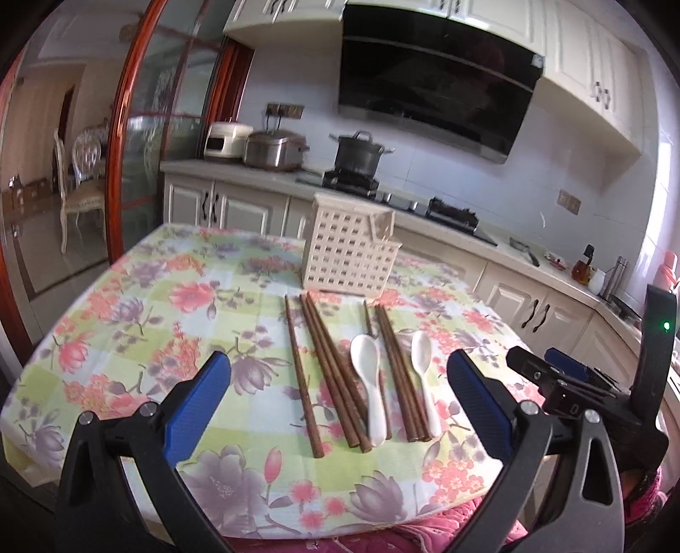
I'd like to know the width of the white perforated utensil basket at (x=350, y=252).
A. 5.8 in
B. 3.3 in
A
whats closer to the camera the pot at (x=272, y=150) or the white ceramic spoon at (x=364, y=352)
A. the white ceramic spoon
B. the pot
A
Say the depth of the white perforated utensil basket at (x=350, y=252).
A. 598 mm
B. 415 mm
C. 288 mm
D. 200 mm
B
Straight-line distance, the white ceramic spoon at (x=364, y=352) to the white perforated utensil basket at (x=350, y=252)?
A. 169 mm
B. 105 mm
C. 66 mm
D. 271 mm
A
